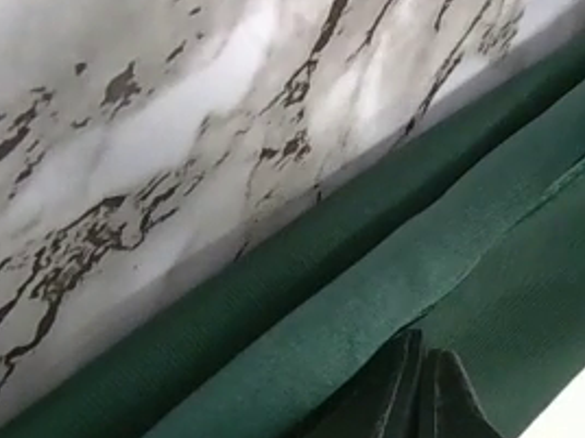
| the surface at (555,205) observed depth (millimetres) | 159 |
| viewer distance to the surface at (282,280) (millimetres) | 118 |
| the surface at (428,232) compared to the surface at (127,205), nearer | surface at (127,205) |
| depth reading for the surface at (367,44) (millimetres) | 122 |
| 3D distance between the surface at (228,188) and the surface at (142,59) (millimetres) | 22 |
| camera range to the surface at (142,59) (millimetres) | 98 |
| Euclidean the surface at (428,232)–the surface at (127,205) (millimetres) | 46 |
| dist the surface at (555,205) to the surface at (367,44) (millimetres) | 58 |
